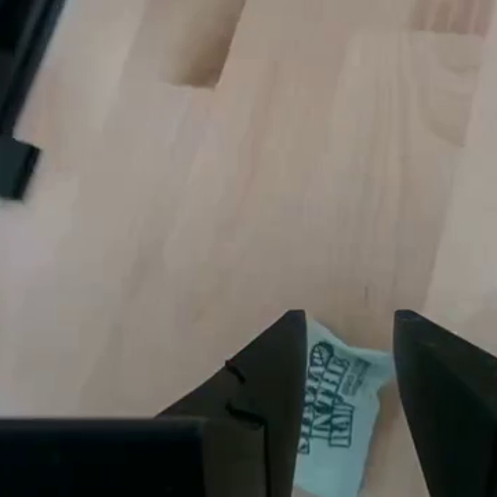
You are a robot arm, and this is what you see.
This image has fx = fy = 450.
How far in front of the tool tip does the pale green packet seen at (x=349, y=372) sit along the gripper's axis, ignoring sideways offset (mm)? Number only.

20

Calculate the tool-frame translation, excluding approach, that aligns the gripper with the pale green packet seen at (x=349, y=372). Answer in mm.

3 right / 28 down

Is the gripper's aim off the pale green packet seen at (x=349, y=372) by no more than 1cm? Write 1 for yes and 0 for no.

0

